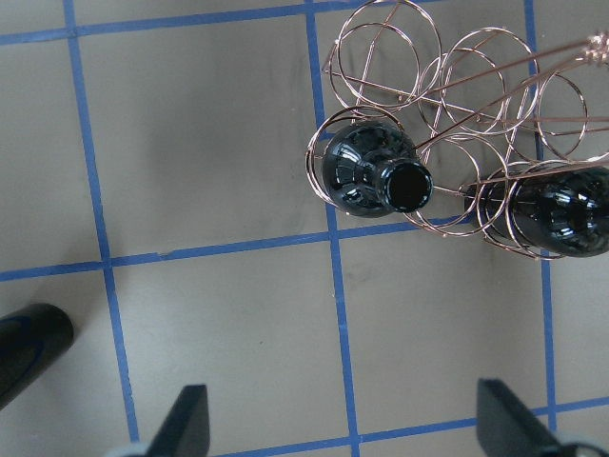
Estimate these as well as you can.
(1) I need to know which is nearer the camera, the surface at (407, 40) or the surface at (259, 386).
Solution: the surface at (407, 40)
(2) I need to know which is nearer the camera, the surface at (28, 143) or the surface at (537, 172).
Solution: the surface at (537, 172)
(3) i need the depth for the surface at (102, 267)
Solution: 46.9 cm
